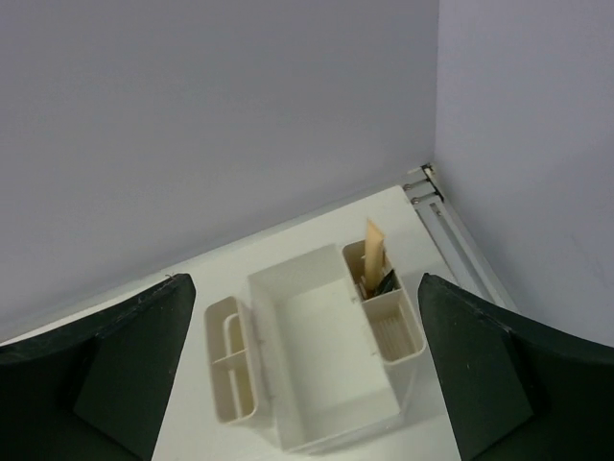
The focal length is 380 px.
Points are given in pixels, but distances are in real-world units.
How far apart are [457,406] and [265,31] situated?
381 mm

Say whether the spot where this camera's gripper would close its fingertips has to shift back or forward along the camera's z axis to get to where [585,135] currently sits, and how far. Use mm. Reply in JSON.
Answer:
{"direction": "forward", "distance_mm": 132}

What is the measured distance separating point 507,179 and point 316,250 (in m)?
0.228

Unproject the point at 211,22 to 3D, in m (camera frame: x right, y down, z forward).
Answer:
(-0.089, -0.199, 0.362)

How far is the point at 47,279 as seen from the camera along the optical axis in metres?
0.594

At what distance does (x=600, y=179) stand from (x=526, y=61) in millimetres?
115

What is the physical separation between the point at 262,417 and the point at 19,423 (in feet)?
1.081

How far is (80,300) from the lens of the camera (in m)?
0.651

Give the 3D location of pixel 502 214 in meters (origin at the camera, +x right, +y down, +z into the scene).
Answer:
(0.238, -0.017, 0.451)

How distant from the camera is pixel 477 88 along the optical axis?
404 mm

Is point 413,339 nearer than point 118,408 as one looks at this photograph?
No

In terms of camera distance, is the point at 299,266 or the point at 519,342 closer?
the point at 519,342

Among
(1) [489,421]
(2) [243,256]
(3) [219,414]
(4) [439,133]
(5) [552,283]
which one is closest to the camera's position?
(1) [489,421]

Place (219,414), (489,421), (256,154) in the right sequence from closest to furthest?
(489,421) → (219,414) → (256,154)

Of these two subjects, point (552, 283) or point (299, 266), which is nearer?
point (552, 283)

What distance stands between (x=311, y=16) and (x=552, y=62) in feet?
0.740

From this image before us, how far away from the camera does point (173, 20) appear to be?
35.1 cm

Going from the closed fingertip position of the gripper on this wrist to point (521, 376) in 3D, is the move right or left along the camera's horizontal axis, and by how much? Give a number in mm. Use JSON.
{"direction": "right", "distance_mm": 45}

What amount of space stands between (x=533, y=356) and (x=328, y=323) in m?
0.444

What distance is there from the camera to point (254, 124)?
0.470 m

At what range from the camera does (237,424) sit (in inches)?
13.76

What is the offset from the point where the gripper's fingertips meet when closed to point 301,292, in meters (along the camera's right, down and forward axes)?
(-0.003, 0.069, 0.387)

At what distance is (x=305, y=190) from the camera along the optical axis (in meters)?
0.594

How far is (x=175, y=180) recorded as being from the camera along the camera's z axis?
1.662ft

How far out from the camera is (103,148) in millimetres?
437

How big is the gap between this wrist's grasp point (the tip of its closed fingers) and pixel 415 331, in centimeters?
24.3

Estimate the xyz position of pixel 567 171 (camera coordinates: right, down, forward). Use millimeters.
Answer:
(221, -48, 313)
